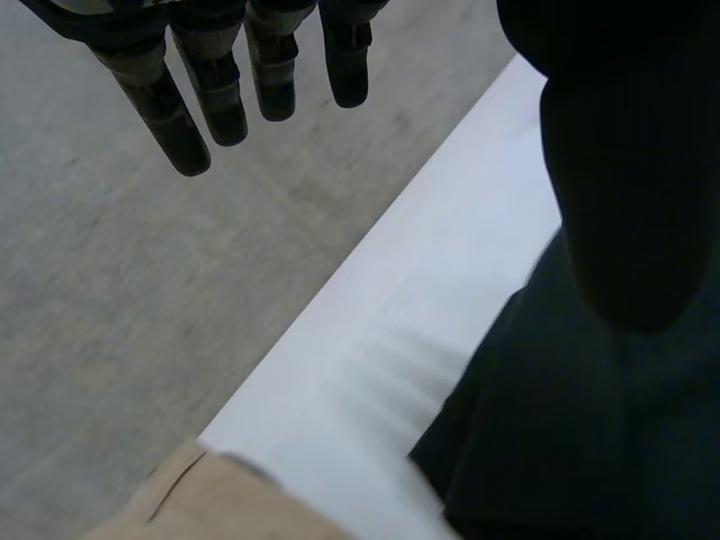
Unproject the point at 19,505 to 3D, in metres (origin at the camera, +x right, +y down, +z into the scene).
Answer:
(-0.390, 0.265, 0.501)

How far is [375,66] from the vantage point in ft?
2.02

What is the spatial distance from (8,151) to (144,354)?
0.26 meters

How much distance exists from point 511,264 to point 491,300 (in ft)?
0.14

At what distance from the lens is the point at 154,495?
0.966 feet

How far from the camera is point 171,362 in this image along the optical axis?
551 mm

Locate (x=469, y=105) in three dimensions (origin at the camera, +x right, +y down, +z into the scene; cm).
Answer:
(17.3, -26.9, 70.1)

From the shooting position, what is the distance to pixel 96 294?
50.3 centimetres

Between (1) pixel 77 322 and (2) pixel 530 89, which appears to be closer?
(1) pixel 77 322

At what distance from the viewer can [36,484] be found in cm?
50.5

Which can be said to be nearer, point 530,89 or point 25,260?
point 25,260

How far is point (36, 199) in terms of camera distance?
1.533 feet

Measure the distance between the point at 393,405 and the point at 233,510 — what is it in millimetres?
185

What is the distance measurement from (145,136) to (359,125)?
27.6 cm

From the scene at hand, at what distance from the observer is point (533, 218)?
45.4 cm

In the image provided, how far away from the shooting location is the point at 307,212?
1.982 ft

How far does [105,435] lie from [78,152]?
33.3 centimetres

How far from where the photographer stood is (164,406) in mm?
554

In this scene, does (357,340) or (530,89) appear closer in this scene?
(357,340)

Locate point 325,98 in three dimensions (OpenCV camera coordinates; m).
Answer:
(-0.048, -0.236, 0.592)

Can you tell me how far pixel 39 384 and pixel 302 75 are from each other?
0.48 metres
